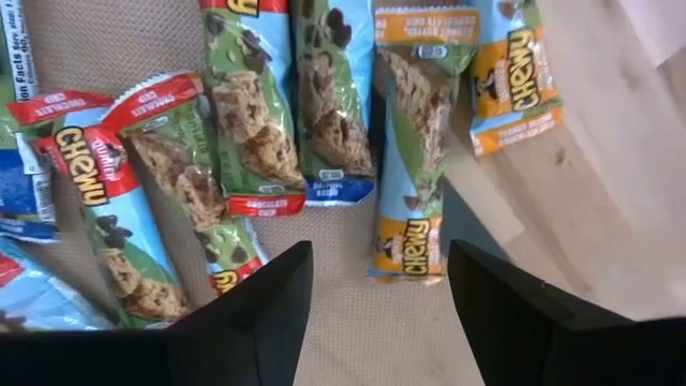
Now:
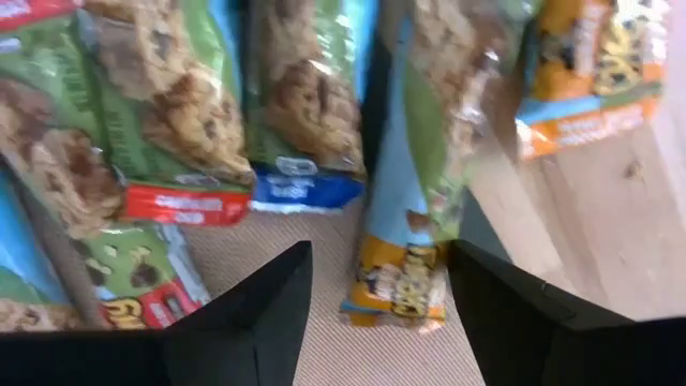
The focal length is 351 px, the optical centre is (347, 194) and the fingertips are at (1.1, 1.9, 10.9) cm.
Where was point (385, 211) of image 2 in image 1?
[390, 198]
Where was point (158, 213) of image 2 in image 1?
[248, 212]
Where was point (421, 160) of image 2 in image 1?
[408, 163]
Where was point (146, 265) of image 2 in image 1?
[240, 247]
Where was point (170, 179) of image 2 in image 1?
[255, 189]
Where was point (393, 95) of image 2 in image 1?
[388, 125]
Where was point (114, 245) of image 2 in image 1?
[222, 234]
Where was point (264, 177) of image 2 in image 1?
[311, 184]
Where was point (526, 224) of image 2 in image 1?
[493, 202]
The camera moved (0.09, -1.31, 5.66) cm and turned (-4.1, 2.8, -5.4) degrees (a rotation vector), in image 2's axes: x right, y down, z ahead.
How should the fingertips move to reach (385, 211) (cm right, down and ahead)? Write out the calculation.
Same point in image 1: (390, 198)
Lens distortion: small
Corrected for the turn = (390, 198) rotated by (4.1, -2.8, 5.4) degrees = (373, 176)
Shift in y = 176 - 211 = -35 px
Pixels from centre = 176 - 194 = -18 px
Depth = (focal length * move down - pixels from centre * move ahead) / shift = (351 * (-1.31) - (-18) * 5.66) / (-35) = (-459.81 - (-101.88)) / (-35) = -357.93 / (-35) = 10.2 cm
Right of the camera = (x - centre x) * depth / focal length = (385 - 347) * 10.2 / 351 = 1.1 cm
Down from the camera = (y - centre y) * depth / focal length = (211 - 194) * 10.2 / 351 = 0.5 cm
From the fingertips = (right, down, depth) - fingertips = (1.1, 0.5, 10.2) - (1.1, 1.9, 10.9) = (0.0, -1.4, -0.7) cm
Would closing now pinch that exact spot? maybe
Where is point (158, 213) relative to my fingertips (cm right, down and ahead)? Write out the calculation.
Same point in image 1: (248, 212)
Lens distortion: small
Corrected for the turn = (248, 212) rotated by (4.1, -2.8, 5.4) degrees = (229, 177)
Shift in x = 229 - 158 = 71 px
Pixels from centre = 229 - 347 = -118 px
Depth = (focal length * move right - pixels from centre * move ahead) / shift = (351 * 0.09 - (-118) * 5.66) / 71 = (31.59 - (-667.88)) / 71 = 699.47 / 71 = 9.9 cm
Right of the camera = (x - centre x) * depth / focal length = (158 - 347) * 9.9 / 351 = -5.3 cm
Down from the camera = (y - centre y) * depth / focal length = (213 - 194) * 9.9 / 351 = 0.5 cm
From the fingertips = (right, down, depth) - fingertips = (-5.3, 0.5, 9.9) - (1.1, 1.9, 10.9) = (-6.4, -1.4, -1.0) cm
Would closing now pinch that exact spot? no
